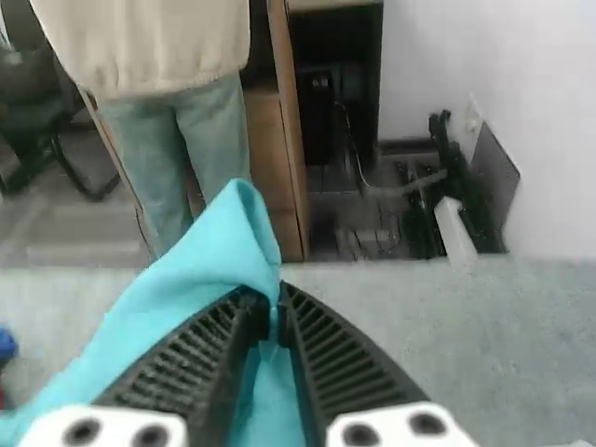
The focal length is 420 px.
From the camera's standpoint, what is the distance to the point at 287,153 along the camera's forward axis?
3.829 ft

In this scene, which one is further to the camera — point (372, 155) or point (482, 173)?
point (372, 155)

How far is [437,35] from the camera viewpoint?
55.42 inches

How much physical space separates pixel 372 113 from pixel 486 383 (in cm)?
138.4

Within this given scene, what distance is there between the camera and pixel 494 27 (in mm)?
1154

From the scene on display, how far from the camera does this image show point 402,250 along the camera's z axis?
132.1cm

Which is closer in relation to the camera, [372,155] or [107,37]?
[107,37]

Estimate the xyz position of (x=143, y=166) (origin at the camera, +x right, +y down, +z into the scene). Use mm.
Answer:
(-356, -126, 1013)

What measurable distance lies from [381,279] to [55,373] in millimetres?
364

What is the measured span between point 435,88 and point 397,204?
0.453m

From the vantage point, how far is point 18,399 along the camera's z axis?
0.437m

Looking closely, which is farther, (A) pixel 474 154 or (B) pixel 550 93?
(A) pixel 474 154

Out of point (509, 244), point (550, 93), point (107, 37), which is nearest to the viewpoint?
point (107, 37)

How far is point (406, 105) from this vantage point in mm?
1594

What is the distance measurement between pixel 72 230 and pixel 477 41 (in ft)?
5.225

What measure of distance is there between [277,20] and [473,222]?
2.429ft

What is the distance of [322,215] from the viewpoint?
1.479 meters

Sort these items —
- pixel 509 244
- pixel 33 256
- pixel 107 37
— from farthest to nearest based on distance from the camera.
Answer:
1. pixel 33 256
2. pixel 509 244
3. pixel 107 37

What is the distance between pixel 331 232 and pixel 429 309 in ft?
3.217

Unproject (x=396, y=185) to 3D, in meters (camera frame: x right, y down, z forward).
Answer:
(0.370, -0.118, 1.506)

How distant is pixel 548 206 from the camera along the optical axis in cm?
94.6

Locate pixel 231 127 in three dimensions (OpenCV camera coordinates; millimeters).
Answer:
(-141, -212, 977)

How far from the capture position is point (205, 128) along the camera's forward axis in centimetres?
95.3
